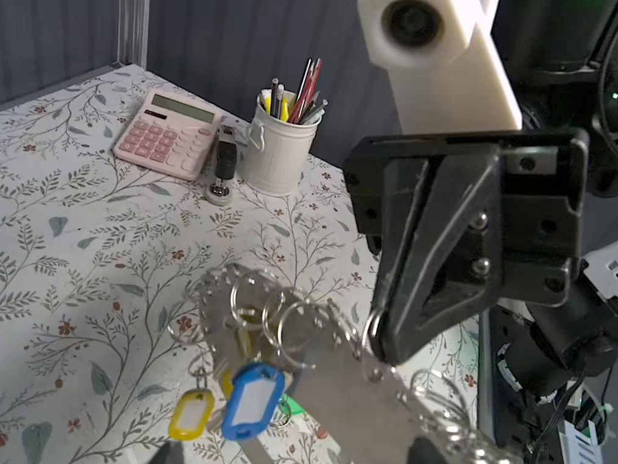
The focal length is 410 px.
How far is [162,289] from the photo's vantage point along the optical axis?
436 millimetres

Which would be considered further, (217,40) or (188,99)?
(217,40)

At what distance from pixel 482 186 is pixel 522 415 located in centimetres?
39.1

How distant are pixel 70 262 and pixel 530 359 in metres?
0.503

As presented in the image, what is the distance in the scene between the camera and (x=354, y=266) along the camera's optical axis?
1.840ft

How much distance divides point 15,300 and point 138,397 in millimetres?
150

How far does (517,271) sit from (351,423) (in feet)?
0.325

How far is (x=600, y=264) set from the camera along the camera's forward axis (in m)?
0.409

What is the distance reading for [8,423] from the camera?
307 millimetres

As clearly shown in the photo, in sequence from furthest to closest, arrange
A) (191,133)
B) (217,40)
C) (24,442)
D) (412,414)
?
(217,40), (191,133), (24,442), (412,414)

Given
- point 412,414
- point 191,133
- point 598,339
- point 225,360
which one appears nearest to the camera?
point 412,414

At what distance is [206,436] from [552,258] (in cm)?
29.5

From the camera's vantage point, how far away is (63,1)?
0.619 m

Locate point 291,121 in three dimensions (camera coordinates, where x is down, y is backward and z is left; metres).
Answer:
(-0.144, -0.575, 0.025)

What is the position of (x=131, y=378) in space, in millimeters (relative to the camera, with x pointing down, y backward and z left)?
(121, -362, 158)

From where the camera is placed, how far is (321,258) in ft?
1.804

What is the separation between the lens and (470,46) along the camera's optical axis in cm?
15.5

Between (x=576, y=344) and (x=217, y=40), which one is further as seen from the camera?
(x=217, y=40)

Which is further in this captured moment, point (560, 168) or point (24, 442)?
point (24, 442)

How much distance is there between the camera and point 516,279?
0.190 meters

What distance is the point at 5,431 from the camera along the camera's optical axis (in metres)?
0.303

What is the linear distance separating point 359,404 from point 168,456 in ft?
0.246

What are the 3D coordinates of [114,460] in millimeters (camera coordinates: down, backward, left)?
(164, -314, 150)
